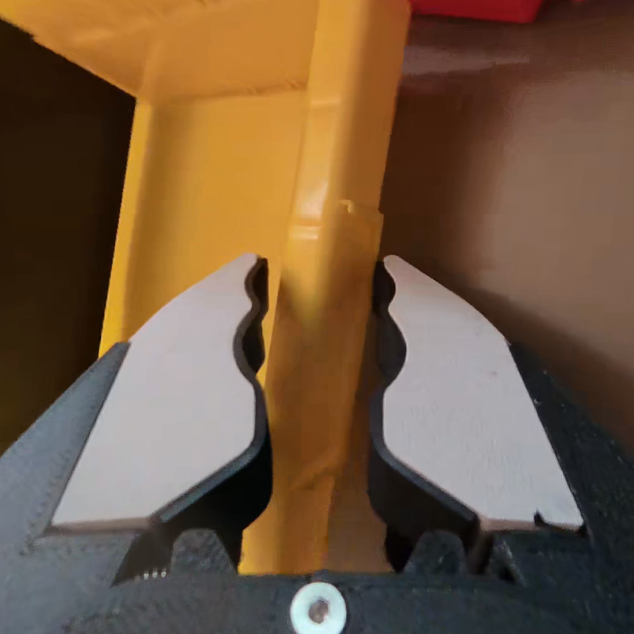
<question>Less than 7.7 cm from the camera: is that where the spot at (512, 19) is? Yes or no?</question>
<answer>no</answer>
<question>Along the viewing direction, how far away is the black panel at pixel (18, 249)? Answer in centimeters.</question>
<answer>19.7</answer>
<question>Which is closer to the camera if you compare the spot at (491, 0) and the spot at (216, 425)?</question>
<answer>spot at (216, 425)</answer>
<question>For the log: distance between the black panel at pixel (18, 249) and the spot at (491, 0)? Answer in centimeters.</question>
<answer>20.0</answer>
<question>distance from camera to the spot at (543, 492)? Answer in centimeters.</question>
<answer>6.8</answer>
